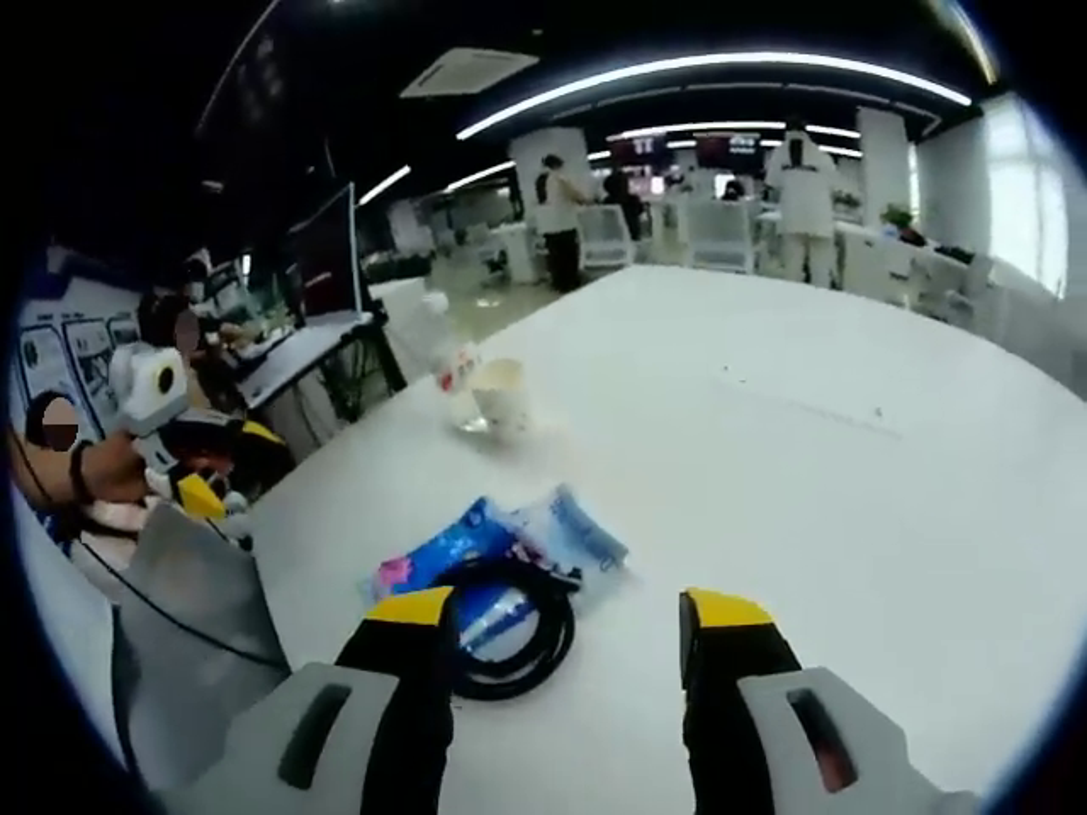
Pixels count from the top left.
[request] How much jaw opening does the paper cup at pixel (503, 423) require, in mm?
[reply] 55 mm.
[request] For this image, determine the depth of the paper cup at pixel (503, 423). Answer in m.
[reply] 0.397 m.
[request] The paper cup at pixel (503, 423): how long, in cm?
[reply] 9.4 cm.
